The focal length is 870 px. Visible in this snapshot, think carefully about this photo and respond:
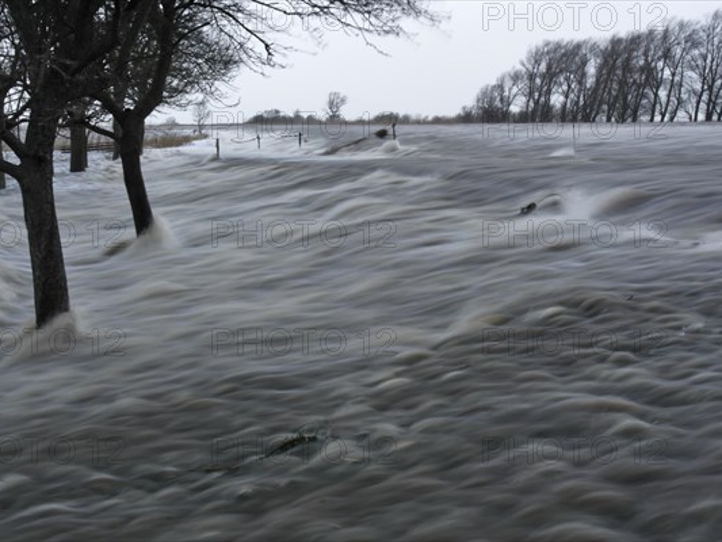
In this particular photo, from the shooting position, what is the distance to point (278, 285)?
11.3 m

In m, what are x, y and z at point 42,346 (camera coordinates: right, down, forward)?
(-3.45, 0.82, 9.32)

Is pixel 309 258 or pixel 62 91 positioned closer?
pixel 62 91

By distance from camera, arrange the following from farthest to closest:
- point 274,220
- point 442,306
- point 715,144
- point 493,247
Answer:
point 715,144
point 274,220
point 493,247
point 442,306

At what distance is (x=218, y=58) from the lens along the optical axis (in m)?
18.8

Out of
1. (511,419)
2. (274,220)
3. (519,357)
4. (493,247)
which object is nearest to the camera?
(511,419)

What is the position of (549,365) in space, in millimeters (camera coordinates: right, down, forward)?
(1418, 709, 6552)

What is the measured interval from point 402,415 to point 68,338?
498cm

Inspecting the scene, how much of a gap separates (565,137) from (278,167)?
11.2 metres

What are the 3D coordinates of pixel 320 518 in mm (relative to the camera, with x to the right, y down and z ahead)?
(-218, 1326, 4641)

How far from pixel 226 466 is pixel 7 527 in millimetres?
1318

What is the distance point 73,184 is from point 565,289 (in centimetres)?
2342

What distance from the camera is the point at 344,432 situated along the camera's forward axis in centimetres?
580

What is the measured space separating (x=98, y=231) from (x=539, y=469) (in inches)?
610

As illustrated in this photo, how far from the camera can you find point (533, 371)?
6.44 meters

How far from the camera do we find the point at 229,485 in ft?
17.0

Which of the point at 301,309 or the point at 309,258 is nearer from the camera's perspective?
the point at 301,309

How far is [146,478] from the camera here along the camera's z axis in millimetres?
5428

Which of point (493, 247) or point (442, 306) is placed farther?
point (493, 247)

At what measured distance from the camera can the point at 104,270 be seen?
46.5ft

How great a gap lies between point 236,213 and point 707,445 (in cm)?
1565

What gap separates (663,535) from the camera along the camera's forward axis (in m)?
4.13

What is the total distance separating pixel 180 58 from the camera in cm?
1925
